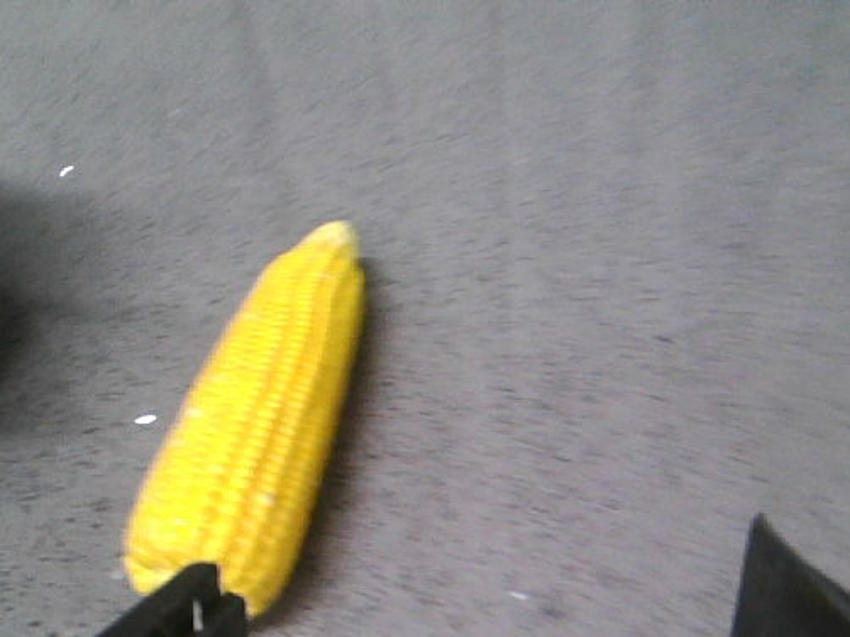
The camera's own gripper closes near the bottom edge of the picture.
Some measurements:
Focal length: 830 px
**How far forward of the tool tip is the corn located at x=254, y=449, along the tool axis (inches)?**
Estimated 5.5 in.

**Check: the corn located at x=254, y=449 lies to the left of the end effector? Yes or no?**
Yes.

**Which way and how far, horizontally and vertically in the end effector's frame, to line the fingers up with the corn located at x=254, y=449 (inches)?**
The gripper should go 2.8 in left and 1.5 in down.

